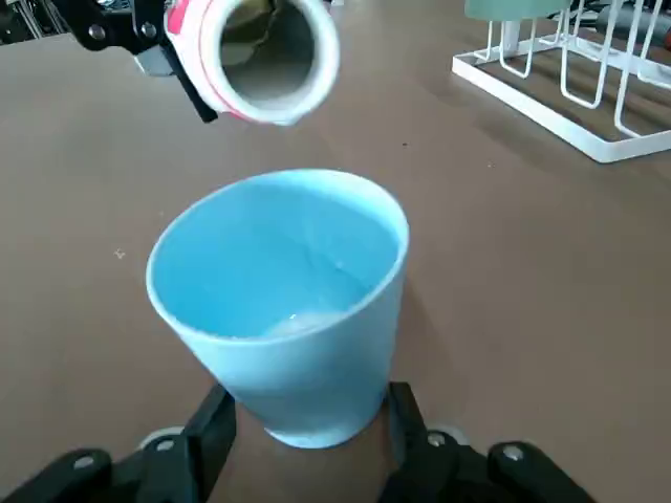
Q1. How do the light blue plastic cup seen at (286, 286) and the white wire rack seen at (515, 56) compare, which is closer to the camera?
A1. the light blue plastic cup

